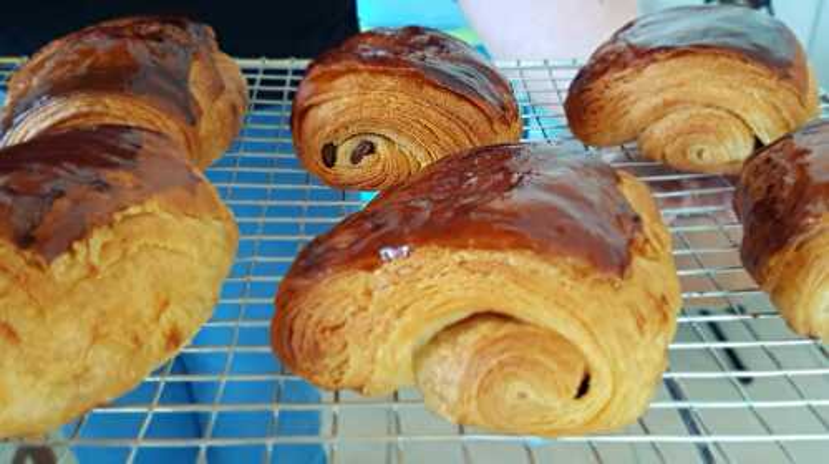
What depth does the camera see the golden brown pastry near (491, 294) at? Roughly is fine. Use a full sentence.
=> Seen from the camera, the golden brown pastry near (491, 294) lies at a depth of 29 centimeters.
